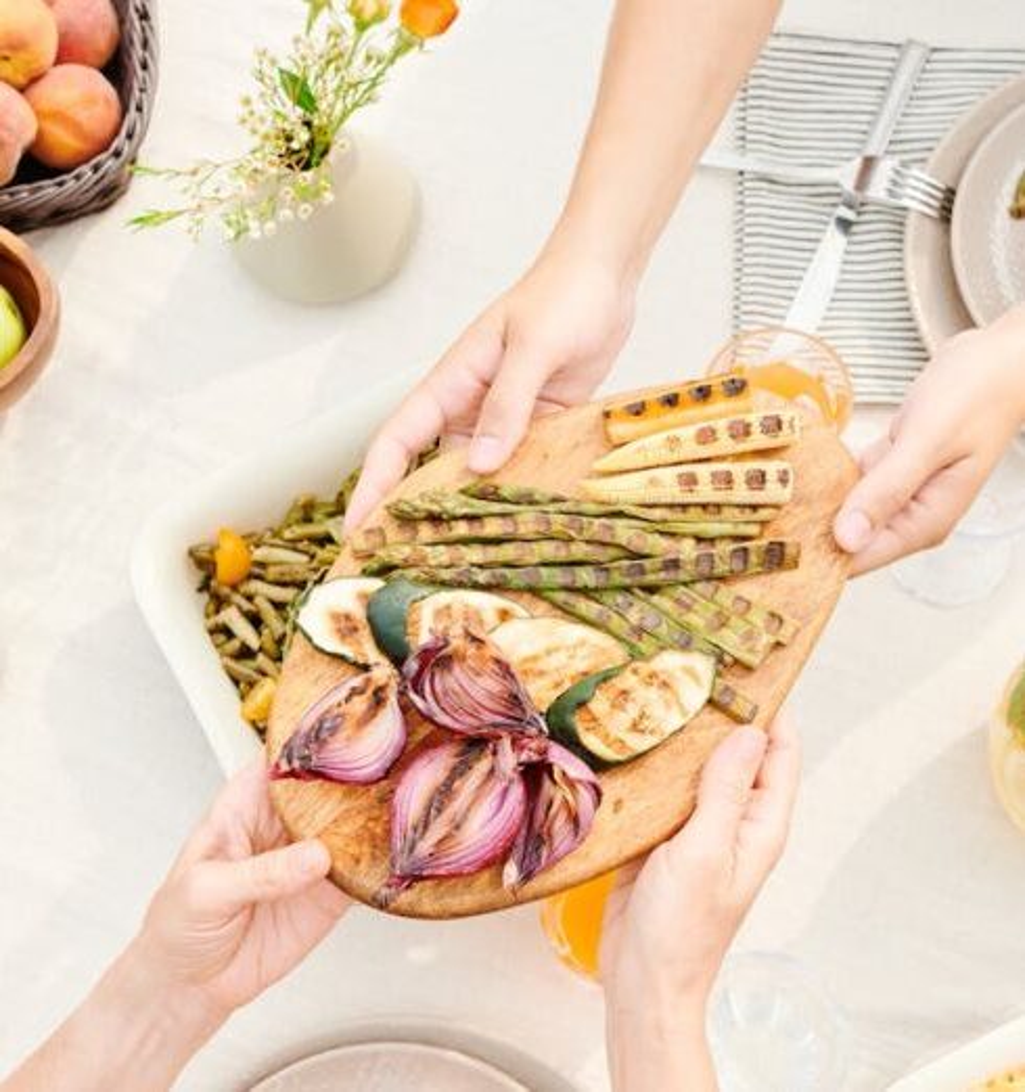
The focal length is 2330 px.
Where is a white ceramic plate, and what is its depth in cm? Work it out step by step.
Location: (241, 511)
Edges: (174, 674), (400, 373)
Size in the image = √((400 − 174)² + (674 − 373)²) = 376 px
Real size ≈ 24.4 cm
Distance = focal length × real size ÷ size in the image = 2330 × 24.4 ÷ 376 = 151.2 cm
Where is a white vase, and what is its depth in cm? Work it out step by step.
Location: (342, 231)
Edges: (275, 293), (406, 170)
Size in the image = √((406 − 275)² + (293 − 170)²) = 180 px
Real size ≈ 12.3 cm
Distance = focal length × real size ÷ size in the image = 2330 × 12.3 ÷ 180 = 159.2 cm
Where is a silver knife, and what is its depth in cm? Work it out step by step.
Location: (852, 201)
Edges: (798, 329), (919, 42)
Size in the image = √((919 − 798)² + (329 − 42)²) = 311 px
Real size ≈ 21.2 cm
Distance = focal length × real size ÷ size in the image = 2330 × 21.2 ÷ 311 = 158.8 cm
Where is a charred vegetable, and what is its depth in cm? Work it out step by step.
Location: (634, 567)
Edges: (413, 580), (798, 555)
Size in the image = √((798 − 413)² + (580 − 555)²) = 386 px
Real size ≈ 22.9 cm
Distance = focal length × real size ÷ size in the image = 2330 × 22.9 ÷ 386 = 138.2 cm
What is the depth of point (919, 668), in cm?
153.0
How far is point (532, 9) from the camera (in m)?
1.71
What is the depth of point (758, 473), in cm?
139.0
